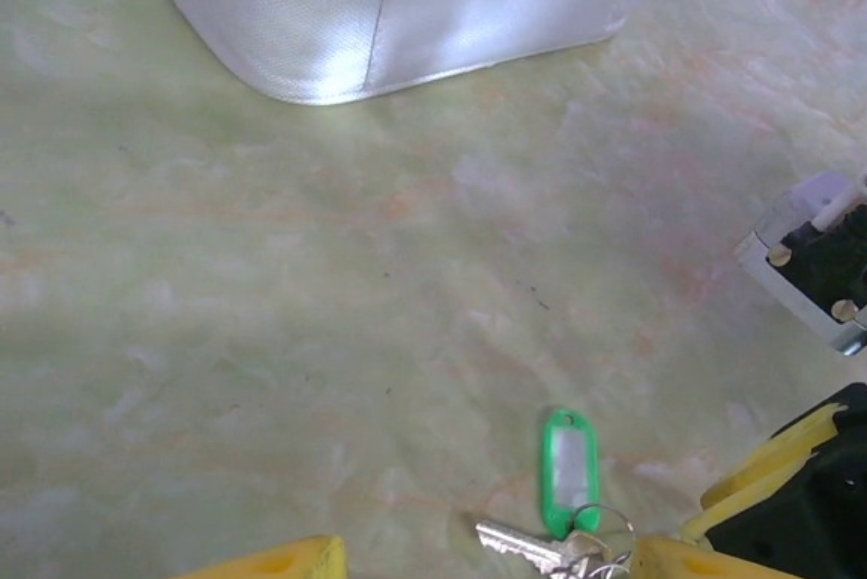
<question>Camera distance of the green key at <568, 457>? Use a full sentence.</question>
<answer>Along the camera's viewing axis, the green key at <568, 457> is 224 mm out.</answer>
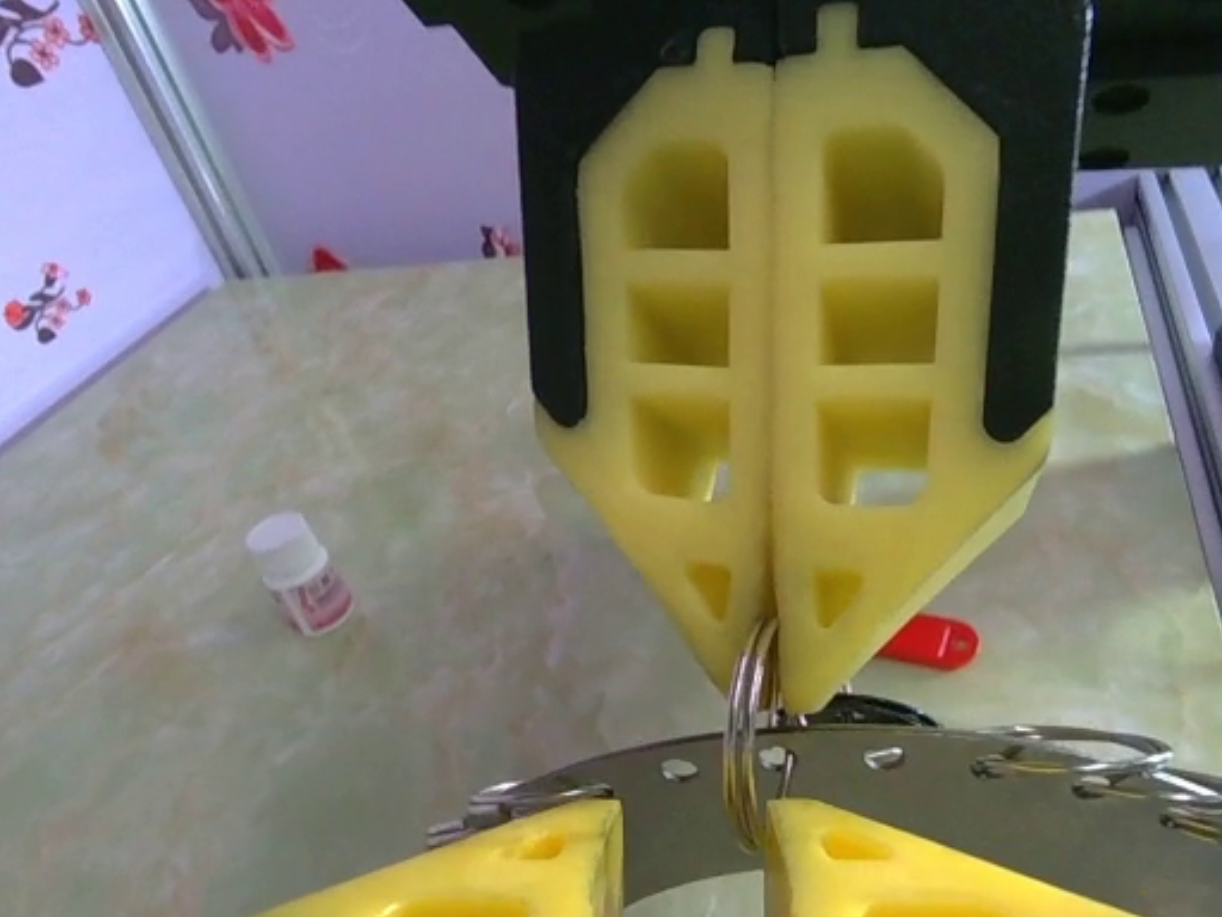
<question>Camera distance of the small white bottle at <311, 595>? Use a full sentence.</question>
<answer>Along the camera's viewing axis, the small white bottle at <311, 595> is 402 mm out.</answer>
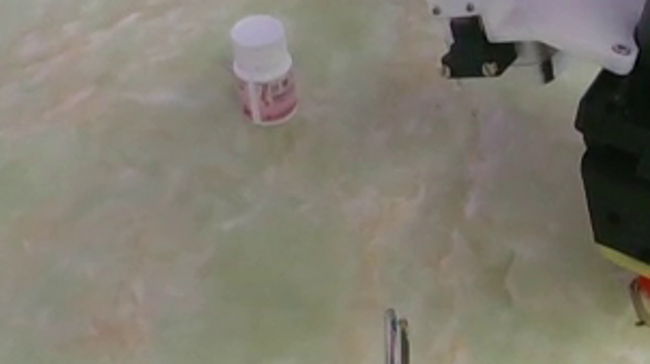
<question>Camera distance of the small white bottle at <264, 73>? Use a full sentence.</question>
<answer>Along the camera's viewing axis, the small white bottle at <264, 73> is 408 mm out.</answer>
